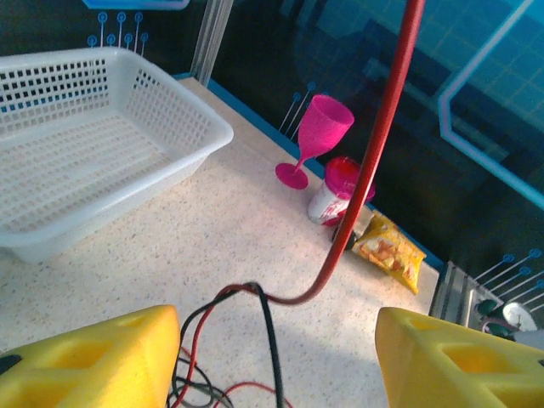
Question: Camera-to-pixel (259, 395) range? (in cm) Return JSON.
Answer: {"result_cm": 37.4}

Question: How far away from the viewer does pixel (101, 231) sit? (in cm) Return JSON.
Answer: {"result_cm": 43.2}

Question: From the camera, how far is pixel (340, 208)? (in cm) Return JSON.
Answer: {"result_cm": 57.1}

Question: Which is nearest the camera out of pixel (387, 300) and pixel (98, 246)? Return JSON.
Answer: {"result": "pixel (98, 246)"}

